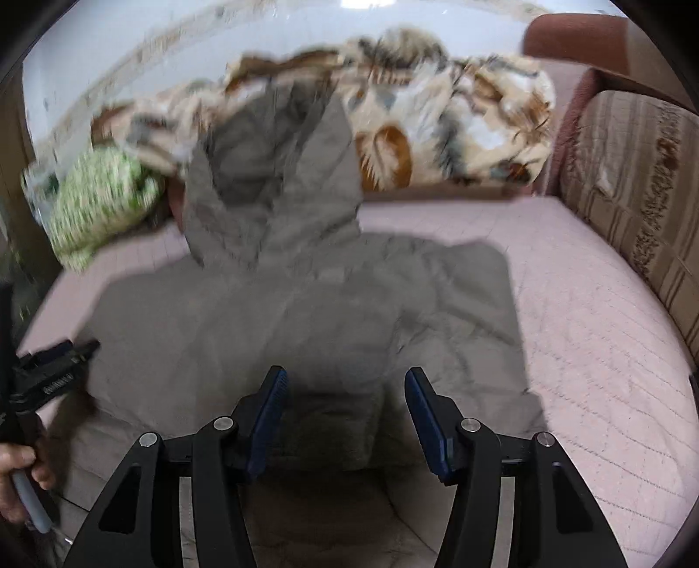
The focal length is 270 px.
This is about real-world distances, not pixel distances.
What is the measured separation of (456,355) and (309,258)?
0.626ft

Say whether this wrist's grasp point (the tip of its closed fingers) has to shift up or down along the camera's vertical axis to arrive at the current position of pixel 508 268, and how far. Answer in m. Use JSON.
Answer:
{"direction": "up", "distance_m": 0.065}

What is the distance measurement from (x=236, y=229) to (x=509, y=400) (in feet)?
1.215

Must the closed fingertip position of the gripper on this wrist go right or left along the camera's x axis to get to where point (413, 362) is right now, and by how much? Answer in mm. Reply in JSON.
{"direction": "right", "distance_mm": 42}

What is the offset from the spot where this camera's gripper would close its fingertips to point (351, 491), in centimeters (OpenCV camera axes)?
(0.3, 7.7, 0.1)

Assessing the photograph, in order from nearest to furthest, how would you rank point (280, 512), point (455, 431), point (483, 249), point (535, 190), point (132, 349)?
point (455, 431) < point (280, 512) < point (132, 349) < point (483, 249) < point (535, 190)

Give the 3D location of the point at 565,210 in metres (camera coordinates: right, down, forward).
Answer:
(0.452, -0.185, 0.387)

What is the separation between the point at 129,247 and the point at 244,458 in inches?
25.57

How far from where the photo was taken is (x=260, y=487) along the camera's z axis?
135mm

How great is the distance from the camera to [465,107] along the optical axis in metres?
0.352

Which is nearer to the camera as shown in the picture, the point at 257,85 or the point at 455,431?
the point at 455,431

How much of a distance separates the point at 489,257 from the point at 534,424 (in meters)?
0.142

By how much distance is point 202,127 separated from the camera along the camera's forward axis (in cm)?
37.1

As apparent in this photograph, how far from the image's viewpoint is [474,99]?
1.209 feet

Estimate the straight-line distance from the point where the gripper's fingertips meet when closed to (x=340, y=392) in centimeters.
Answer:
2.0

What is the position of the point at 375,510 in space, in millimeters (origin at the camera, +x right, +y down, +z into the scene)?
(18, 121, 119)

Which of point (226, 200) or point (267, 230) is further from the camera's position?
point (226, 200)

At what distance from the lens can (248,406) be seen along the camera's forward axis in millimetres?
84

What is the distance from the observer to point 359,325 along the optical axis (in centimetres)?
17.9

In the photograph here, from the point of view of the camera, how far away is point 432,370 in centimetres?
15.7

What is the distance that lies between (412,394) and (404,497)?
0.080 metres

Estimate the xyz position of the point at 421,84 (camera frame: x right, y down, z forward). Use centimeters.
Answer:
(14.1, -39.8, 35.9)

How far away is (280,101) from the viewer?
0.308 meters

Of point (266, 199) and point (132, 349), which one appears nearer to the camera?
point (132, 349)

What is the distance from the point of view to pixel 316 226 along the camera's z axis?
30.3cm

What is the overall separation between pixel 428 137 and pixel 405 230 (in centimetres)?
15.9

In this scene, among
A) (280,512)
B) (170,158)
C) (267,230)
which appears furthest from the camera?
(170,158)
